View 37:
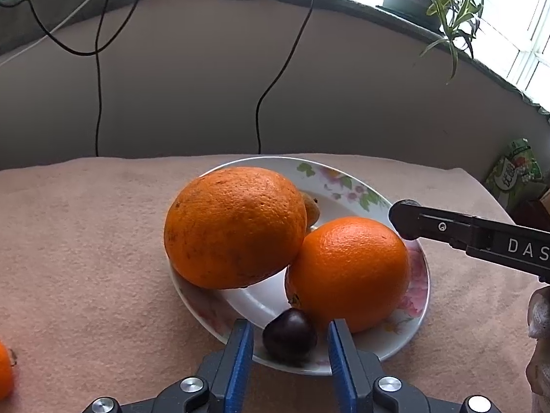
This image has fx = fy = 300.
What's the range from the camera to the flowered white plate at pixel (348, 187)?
24.7 centimetres.
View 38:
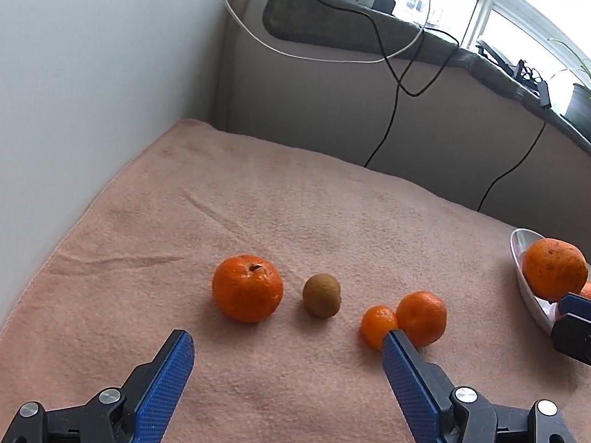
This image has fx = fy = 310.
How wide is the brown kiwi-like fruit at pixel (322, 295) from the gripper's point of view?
2.3 centimetres.
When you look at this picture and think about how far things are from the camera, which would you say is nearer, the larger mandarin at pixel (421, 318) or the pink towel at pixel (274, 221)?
The larger mandarin.
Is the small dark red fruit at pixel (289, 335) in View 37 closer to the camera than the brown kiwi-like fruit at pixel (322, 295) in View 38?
Yes.
